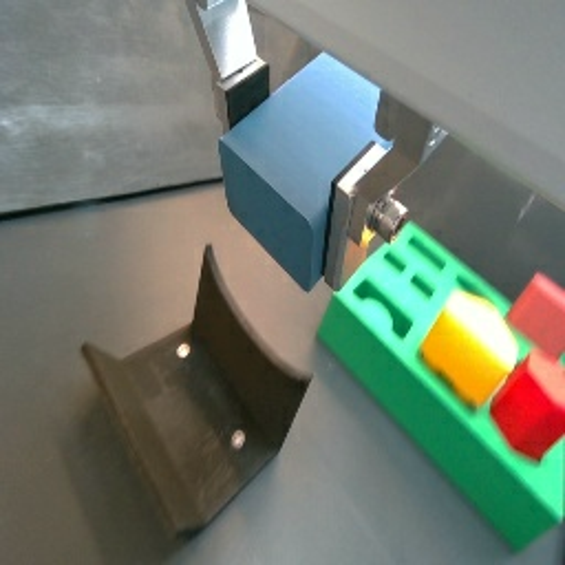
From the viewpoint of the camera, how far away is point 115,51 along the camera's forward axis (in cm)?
41.2

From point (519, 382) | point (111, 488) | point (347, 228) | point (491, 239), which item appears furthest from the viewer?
point (491, 239)

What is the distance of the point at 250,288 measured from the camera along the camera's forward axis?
38.9 cm

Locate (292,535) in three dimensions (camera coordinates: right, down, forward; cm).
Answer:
(1.2, 13.6, 24.5)

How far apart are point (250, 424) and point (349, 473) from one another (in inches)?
3.58

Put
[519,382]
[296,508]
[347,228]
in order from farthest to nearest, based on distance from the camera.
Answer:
1. [519,382]
2. [296,508]
3. [347,228]

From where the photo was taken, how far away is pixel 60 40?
372 millimetres

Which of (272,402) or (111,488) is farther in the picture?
(272,402)

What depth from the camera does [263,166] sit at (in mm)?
128

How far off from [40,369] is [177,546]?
0.144m

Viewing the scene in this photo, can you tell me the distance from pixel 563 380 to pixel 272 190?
302mm

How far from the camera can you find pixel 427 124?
0.091 metres

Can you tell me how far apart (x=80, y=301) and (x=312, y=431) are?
0.733ft

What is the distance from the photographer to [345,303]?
0.345m

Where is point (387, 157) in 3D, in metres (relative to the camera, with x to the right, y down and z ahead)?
(0.034, -0.029, 0.106)

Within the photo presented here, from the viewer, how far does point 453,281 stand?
44.4 centimetres

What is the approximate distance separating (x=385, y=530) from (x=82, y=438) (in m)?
0.232

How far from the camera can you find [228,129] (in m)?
0.141

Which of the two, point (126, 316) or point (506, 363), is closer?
point (506, 363)

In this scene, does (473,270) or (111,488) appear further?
(473,270)

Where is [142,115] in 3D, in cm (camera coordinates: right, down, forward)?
(-16.7, -15.6, 42.7)

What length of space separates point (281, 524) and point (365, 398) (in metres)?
0.137

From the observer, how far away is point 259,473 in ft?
0.869
